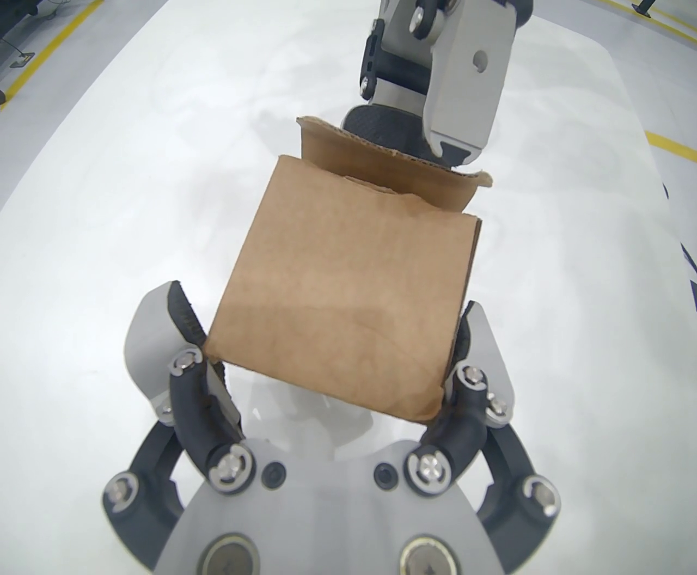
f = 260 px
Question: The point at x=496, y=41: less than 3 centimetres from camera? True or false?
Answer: false

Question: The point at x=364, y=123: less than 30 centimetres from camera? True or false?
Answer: true

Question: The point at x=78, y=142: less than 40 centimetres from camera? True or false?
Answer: true

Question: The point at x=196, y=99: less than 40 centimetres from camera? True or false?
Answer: true

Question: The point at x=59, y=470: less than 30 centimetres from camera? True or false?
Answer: true

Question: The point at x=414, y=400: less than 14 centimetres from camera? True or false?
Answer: true

